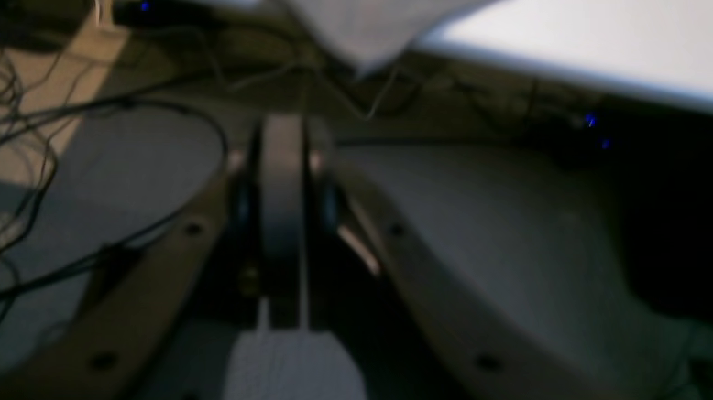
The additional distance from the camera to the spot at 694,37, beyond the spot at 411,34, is 54 mm.
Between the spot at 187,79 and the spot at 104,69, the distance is 186 mm.
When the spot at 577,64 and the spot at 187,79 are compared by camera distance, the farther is the spot at 187,79.
